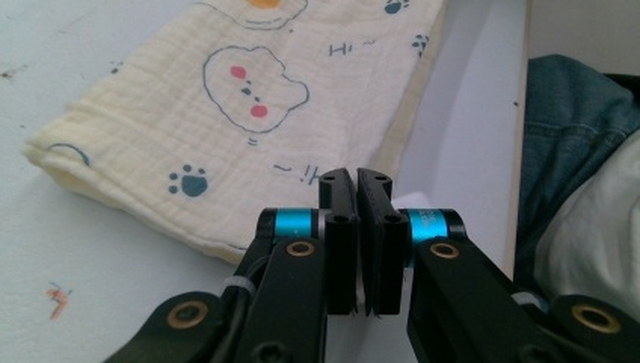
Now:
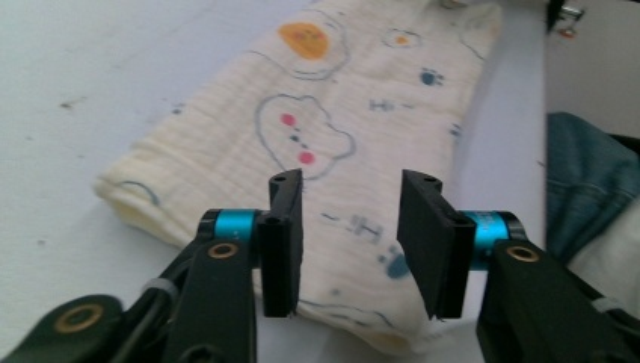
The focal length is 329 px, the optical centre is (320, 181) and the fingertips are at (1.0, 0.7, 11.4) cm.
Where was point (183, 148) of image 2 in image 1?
[120, 108]
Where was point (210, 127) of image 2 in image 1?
[150, 84]
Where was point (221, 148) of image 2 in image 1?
[162, 105]
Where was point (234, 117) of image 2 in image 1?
[177, 72]
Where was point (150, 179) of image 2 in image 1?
[81, 139]
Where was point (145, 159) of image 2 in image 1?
[78, 121]
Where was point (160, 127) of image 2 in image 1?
[96, 88]
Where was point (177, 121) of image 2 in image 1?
[114, 80]
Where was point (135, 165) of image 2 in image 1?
[65, 127]
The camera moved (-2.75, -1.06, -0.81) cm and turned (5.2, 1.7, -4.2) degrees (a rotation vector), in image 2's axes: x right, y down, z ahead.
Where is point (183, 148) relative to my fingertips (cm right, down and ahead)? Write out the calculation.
Match in image 1: (120, 108)
Lens distortion: small
Corrected for the turn = (120, 108) rotated by (-5.2, -1.7, 4.2) degrees = (115, 123)
Disparity in x = 115 − 183 = -68 px
Pixels from centre = 115 − 320 = -205 px
Depth = (focal length × move right − pixels from centre × move ahead) / disparity = (329 × (-2.75) − (-205) × (-0.81)) / (-68) = (-904.75 − 166.05) / (-68) = -1070.8 / (-68) = 15.7 cm
Right of the camera = (x − centre x) × depth / focal length = (183 − 320) × 15.7 / 329 = -6.5 cm
Down from the camera = (y − centre y) × depth / focal length = (148 − 181) × 15.7 / 329 = -1.6 cm
From the fingertips = (right, down, depth) − fingertips = (-6.5, -1.6, 15.7) − (1.0, 0.7, 11.4) = (-7.5, -2.3, 4.3) cm
Is that point where the fingertips would close? no
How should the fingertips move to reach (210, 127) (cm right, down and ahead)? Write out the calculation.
Match in image 1: (150, 84)
Lens distortion: small
Corrected for the turn = (150, 84) rotated by (-5.2, -1.7, 4.2) degrees = (148, 102)
Disparity in x = 148 − 210 = -62 px
Pixels from centre = 148 − 320 = -172 px
Depth = (focal length × move right − pixels from centre × move ahead) / disparity = (329 × (-2.75) − (-172) × (-0.81)) / (-62) = (-904.75 − 139.32) / (-62) = -1044.07 / (-62) = 16.8 cm
Right of the camera = (x − centre x) × depth / focal length = (210 − 320) × 16.8 / 329 = -5.6 cm
Down from the camera = (y − centre y) × depth / focal length = (127 − 181) × 16.8 / 329 = -2.8 cm
From the fingertips = (right, down, depth) − fingertips = (-5.6, -2.8, 16.8) − (1.0, 0.7, 11.4) = (-6.6, -3.5, 5.4) cm
Is that point where the fingertips would close? no
